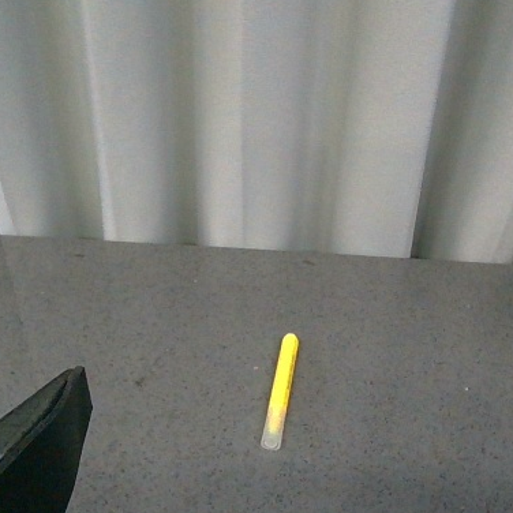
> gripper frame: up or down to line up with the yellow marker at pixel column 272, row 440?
down
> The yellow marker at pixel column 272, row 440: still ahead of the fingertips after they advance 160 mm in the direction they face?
yes
